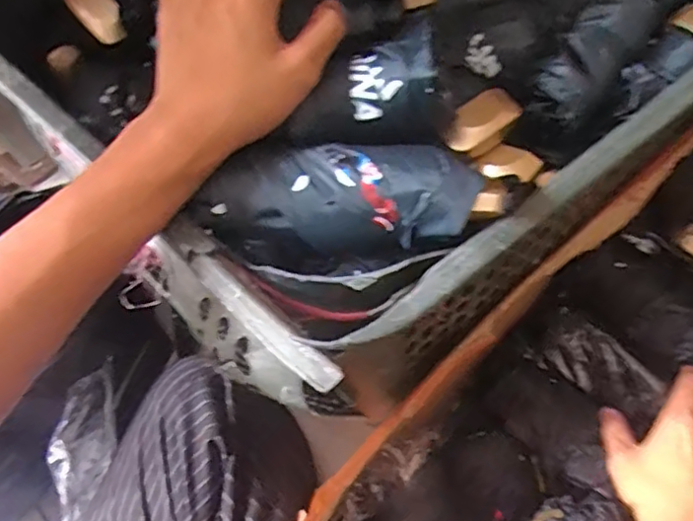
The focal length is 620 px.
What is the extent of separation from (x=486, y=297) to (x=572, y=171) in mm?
130

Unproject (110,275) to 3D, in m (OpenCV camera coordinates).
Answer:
(-0.118, 0.008, 0.312)

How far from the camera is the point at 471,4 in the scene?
468mm

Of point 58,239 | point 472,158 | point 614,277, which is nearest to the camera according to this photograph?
point 58,239

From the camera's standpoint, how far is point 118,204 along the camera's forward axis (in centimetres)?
29.5

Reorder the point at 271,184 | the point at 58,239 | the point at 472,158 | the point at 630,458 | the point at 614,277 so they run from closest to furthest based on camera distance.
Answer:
1. the point at 58,239
2. the point at 271,184
3. the point at 472,158
4. the point at 630,458
5. the point at 614,277

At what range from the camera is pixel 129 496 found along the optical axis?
1.507ft

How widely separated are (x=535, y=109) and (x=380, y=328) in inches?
7.62

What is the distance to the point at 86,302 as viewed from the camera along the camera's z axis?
0.311 m

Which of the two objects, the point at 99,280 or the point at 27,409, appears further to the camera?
the point at 27,409

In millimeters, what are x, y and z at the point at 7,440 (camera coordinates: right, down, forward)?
(-268, 142, 494)

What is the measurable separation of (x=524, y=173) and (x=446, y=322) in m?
0.114

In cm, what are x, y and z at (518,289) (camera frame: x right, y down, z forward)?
(12.9, 2.2, 46.2)

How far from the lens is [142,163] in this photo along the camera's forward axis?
0.298 metres

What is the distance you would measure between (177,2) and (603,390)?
41.8 cm

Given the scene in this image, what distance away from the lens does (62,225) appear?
28.7 centimetres

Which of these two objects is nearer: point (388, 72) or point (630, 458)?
point (388, 72)

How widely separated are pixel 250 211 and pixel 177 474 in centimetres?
23.8

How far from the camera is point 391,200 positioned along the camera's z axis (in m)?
0.312

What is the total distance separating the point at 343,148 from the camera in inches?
12.86

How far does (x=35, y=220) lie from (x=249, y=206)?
0.101 meters

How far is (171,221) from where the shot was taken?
0.318 meters

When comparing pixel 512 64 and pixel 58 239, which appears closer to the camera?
pixel 58 239
